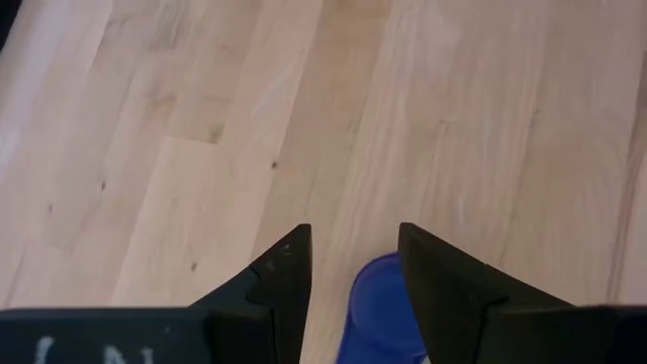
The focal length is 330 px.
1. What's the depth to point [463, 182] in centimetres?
18.2
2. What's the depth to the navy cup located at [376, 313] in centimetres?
16.4
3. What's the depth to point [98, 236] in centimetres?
23.2
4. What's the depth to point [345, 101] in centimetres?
20.8
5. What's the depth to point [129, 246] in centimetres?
22.4
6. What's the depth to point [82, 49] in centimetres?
27.3
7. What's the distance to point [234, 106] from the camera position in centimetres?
22.7
